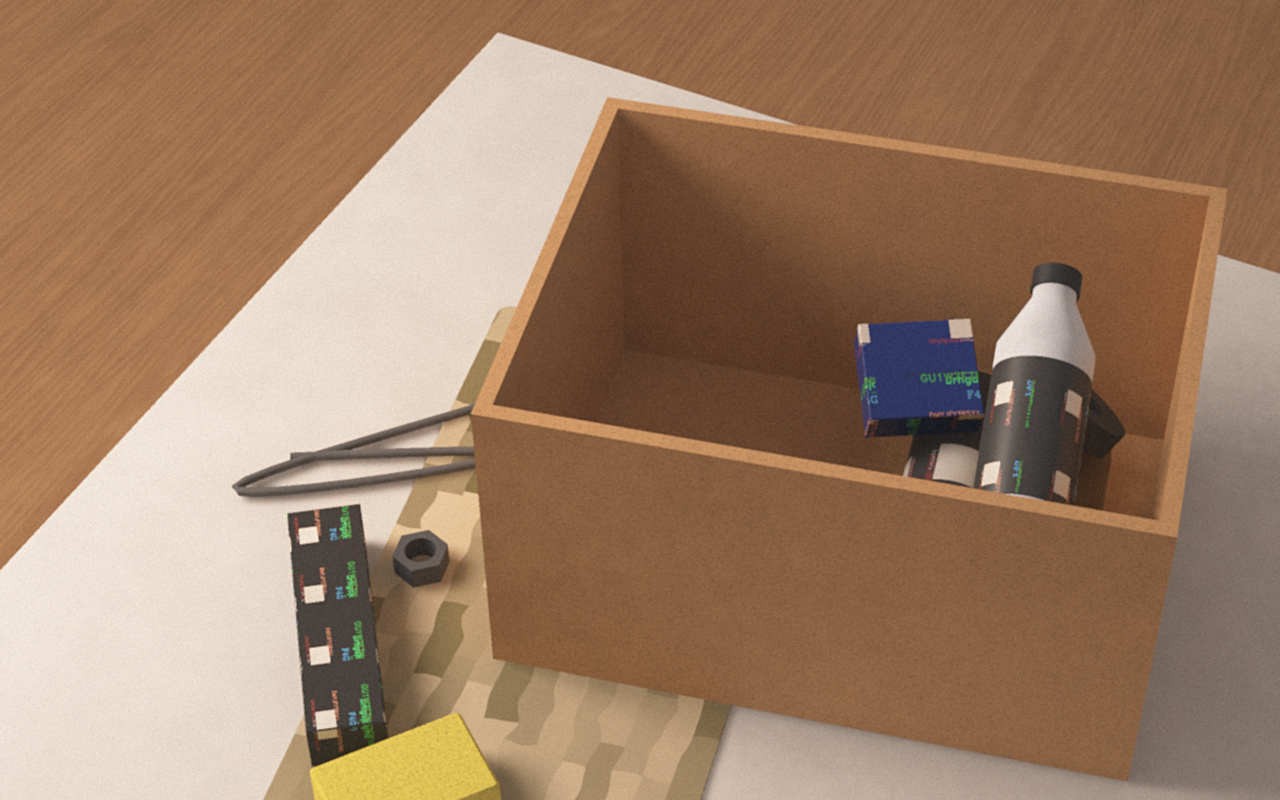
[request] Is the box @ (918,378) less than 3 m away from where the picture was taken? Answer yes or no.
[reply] yes
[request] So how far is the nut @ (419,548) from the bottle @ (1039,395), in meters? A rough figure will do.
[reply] About 0.4 m, straight-line.
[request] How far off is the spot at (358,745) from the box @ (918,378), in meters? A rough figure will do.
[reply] My estimate is 0.4 m.
